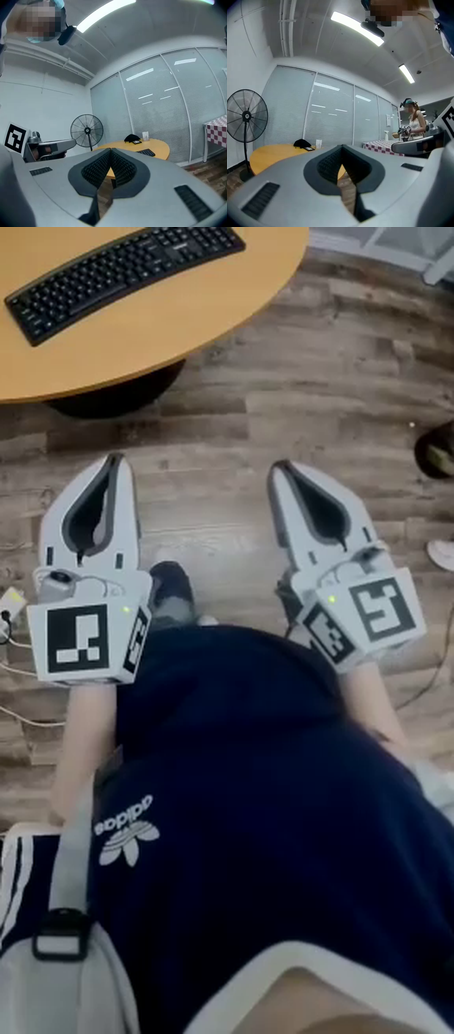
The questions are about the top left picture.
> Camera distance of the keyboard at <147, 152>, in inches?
20.9
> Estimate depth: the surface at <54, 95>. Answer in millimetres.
1273
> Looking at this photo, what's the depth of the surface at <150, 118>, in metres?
1.169
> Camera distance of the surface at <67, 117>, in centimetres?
143.7
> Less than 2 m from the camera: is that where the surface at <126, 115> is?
yes
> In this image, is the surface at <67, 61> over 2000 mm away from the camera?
no
